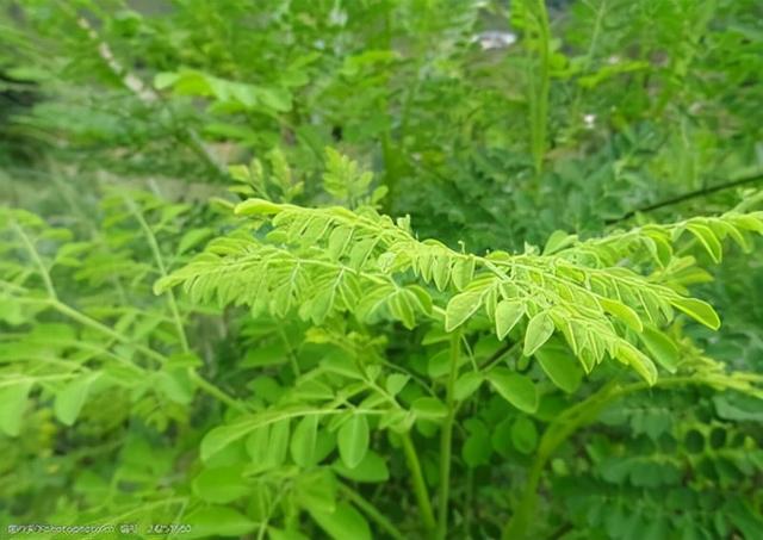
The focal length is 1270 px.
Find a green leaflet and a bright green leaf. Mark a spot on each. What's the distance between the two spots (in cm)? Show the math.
Green leaflet: at (365, 469), depth ~ 45.6 cm
Bright green leaf: at (353, 440), depth ~ 41.8 cm
Gap in the image plane ~ 1.6 cm
Depth gap = 45.6 - 41.8 = 3.8 cm
Distance = sqrt(gap in the image plane**2 + depth gap**2) = sqrt(1.6**2 + 3.8**2) = 4.1 cm
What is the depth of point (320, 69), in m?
0.547
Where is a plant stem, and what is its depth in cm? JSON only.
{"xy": [161, 271], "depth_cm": 51.2}
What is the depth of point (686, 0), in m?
0.475
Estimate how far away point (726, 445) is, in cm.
47.6
